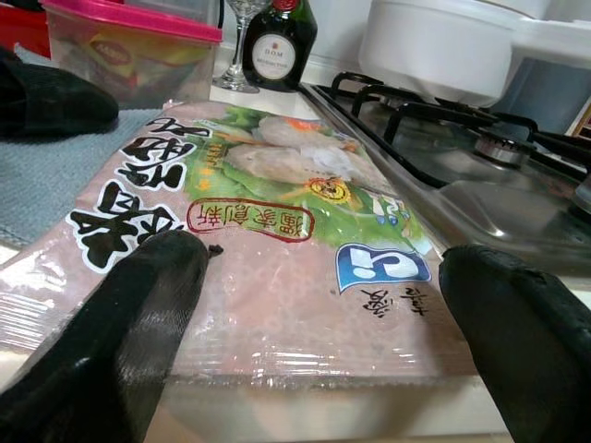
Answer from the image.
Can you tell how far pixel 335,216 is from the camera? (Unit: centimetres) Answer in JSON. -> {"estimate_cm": 12.4}
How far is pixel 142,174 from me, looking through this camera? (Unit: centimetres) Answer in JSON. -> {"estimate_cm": 12.7}
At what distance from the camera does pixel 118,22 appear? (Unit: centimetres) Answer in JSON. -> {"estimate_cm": 20.0}
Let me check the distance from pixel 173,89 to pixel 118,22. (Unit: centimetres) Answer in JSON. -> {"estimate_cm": 5.3}
